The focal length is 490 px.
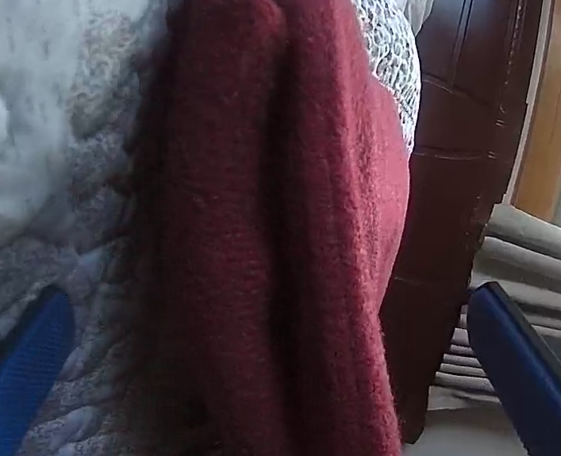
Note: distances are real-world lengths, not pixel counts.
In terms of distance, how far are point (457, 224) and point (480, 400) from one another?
21.40 inches

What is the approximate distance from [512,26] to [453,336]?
949mm

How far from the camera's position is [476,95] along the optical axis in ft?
4.28

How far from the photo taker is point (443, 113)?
1316 mm

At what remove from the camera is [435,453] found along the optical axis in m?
1.44

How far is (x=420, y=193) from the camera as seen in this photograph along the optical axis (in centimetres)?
134.0

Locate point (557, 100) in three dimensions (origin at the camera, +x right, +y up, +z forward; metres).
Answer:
(0.917, 0.385, 1.372)

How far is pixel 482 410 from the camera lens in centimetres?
141.0

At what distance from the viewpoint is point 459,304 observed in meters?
1.34

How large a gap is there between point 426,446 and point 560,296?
2.091ft

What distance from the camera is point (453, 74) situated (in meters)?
1.30

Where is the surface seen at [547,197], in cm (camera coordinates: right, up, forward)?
(85.6, 7.0, 139.0)

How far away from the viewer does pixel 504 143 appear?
4.281 ft

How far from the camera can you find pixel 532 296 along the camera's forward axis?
1.30 metres

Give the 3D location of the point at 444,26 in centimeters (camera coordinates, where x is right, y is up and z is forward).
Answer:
(49.6, 58.3, 129.4)

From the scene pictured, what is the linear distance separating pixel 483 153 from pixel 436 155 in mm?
147
